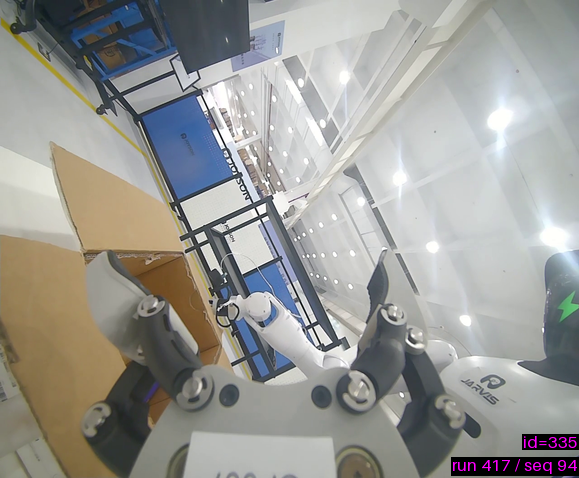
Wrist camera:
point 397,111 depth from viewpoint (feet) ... 14.0
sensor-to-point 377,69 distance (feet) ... 13.0
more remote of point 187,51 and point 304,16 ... point 304,16
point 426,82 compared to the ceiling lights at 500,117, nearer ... ceiling lights at 500,117
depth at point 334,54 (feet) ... 13.7
